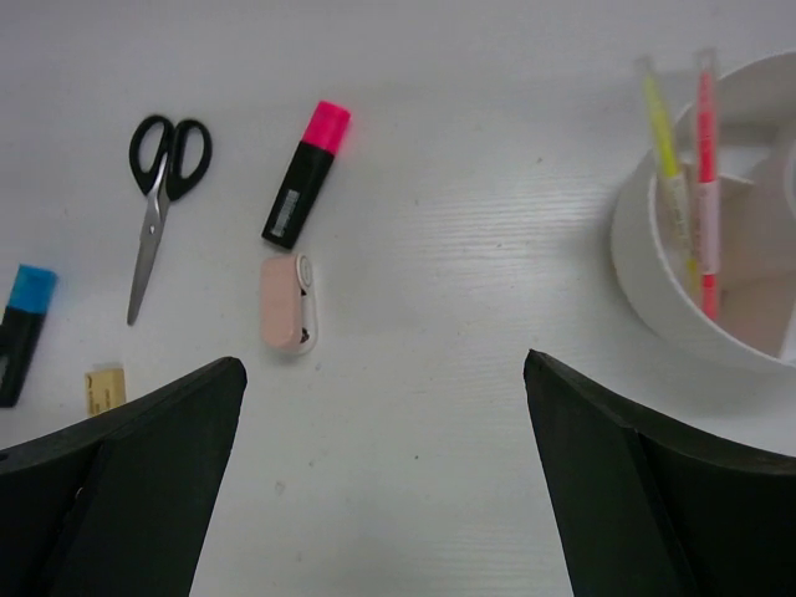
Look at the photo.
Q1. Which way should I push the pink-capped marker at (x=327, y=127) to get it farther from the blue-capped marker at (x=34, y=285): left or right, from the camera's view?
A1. right

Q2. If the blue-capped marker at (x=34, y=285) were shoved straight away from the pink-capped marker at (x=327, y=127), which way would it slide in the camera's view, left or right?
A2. left

